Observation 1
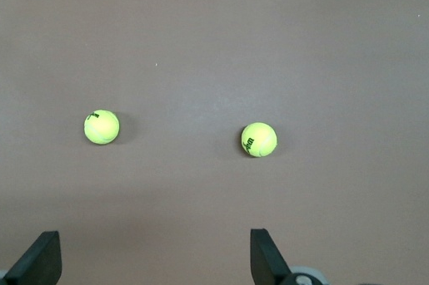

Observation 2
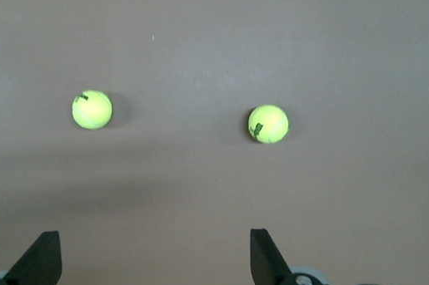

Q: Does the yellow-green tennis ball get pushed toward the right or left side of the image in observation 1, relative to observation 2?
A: left
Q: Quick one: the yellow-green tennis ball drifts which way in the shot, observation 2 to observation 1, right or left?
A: left
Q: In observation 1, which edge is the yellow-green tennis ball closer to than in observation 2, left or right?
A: left
